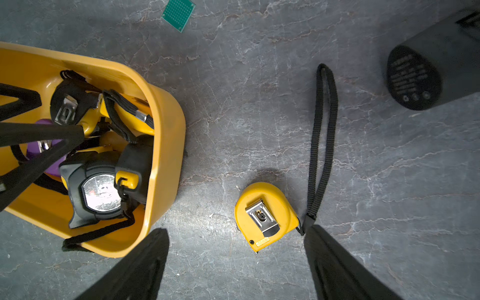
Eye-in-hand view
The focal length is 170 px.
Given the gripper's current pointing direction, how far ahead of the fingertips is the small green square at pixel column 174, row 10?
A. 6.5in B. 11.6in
A. 6.5in
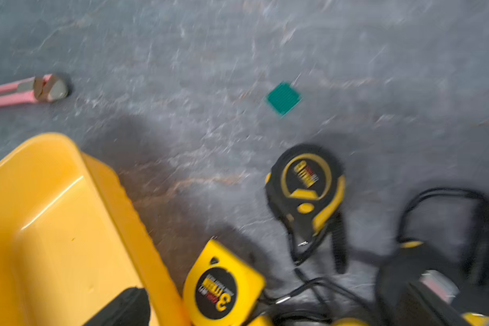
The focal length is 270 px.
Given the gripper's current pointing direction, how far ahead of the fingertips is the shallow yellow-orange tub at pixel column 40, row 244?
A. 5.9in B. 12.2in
A. 5.9in
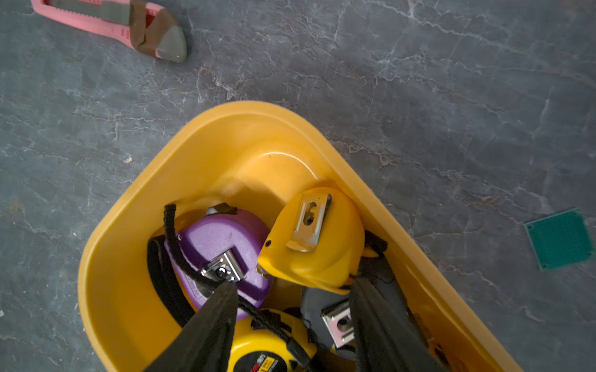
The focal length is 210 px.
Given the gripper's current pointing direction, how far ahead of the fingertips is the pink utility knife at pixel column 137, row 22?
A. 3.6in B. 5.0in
B. 5.0in
